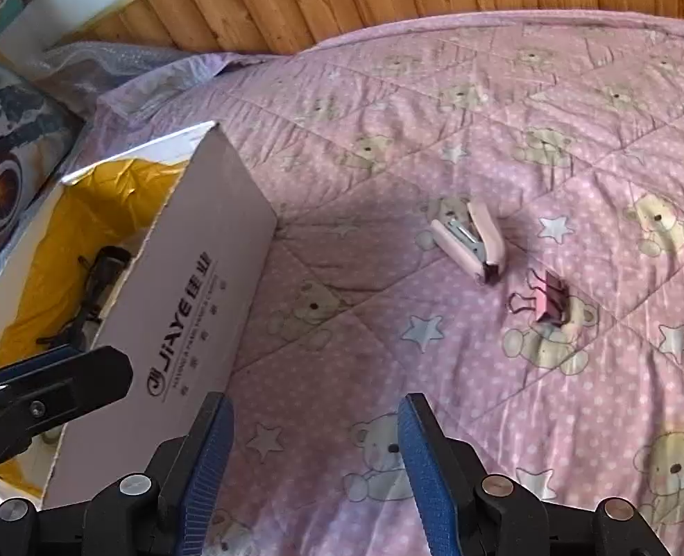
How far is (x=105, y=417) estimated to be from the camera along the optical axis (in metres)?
0.189

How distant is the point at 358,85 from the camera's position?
50.8cm

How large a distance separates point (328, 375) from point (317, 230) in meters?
0.140

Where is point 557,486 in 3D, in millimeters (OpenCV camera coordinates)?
(120, 111, 193)

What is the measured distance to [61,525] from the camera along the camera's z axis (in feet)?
0.194

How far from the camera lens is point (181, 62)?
26.63 inches

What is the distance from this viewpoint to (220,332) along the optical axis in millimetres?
297

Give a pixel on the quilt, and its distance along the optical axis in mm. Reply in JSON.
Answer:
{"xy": [662, 318], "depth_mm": 221}

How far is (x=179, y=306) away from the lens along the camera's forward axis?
256mm

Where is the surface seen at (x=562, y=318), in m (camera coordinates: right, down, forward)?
(0.142, 0.025, 0.249)

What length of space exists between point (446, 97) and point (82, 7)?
76.9 centimetres

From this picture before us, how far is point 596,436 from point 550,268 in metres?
0.120

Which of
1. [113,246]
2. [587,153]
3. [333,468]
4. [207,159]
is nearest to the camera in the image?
[333,468]

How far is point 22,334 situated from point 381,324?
34.3 centimetres

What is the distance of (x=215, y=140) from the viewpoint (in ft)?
0.997

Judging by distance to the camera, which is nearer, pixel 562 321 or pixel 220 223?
pixel 562 321

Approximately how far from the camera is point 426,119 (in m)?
0.419
